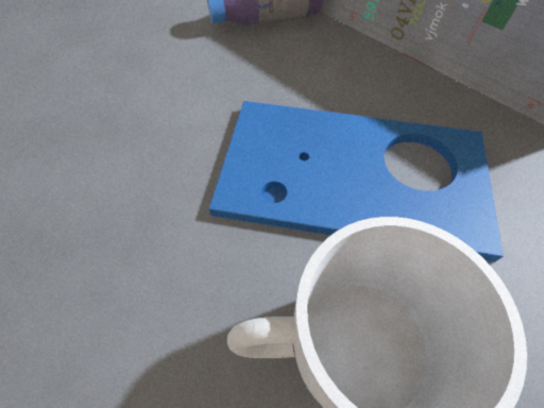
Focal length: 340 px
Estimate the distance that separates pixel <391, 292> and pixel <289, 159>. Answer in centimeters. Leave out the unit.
11.4

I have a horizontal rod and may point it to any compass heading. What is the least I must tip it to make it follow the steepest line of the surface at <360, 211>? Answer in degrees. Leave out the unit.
0

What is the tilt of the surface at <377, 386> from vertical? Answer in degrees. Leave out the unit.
90

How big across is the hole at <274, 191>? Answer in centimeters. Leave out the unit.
1.8

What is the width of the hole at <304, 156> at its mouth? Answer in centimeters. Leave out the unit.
0.8

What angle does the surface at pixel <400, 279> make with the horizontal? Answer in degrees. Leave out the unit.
86

